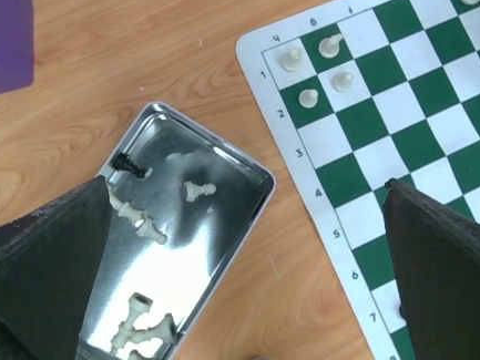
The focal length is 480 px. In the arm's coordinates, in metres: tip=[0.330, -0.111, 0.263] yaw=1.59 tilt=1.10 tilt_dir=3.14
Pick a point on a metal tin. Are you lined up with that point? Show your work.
Metal tin: at (172, 273)
Spot straight below the gripper: (230, 218)
Error right in the image ≈ -0.045 m
Error up in the image ≈ -0.044 m
Image right, in the arm's axes = (cos(yaw), sin(yaw)) = (cos(1.59), sin(1.59)) = (-0.019, 1.000)
Image up, in the arm's axes = (-sin(yaw), cos(yaw)) = (-1.000, -0.019)
Move = error right × image right + error up × image up = -0.045 × (-0.019, 1.000) + (-0.044) × (-1.000, -0.019) = (0.045, -0.044) m
Goal = tip + move = (0.330, -0.111) + (0.045, -0.044) = (0.375, -0.155) m
Distance to move = √(0.045² + (-0.044)²) = 0.063 m
Lined up (within 0.02 m)? 0.063 ≥ 0.02, so no
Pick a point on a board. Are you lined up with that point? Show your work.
Board: at (466, 119)
Spot straight below the gripper: (230, 218)
Error right in the image ≈ 0.209 m
Error up in the image ≈ 0.090 m
Image right, in the arm's axes = (cos(yaw), sin(yaw)) = (cos(1.59), sin(1.59)) = (-0.019, 1.000)
Image up, in the arm's axes = (-sin(yaw), cos(yaw)) = (-1.000, -0.019)
Move = error right × image right + error up × image up = 0.209 × (-0.019, 1.000) + 0.090 × (-1.000, -0.019) = (-0.094, 0.207) m
Goal = tip + move = (0.330, -0.111) + (-0.094, 0.207) = (0.236, 0.096) m
Distance to move = √((-0.094)² + 0.207²) = 0.227 m
Lined up (within 0.02 m)? 0.227 ≥ 0.02, so no
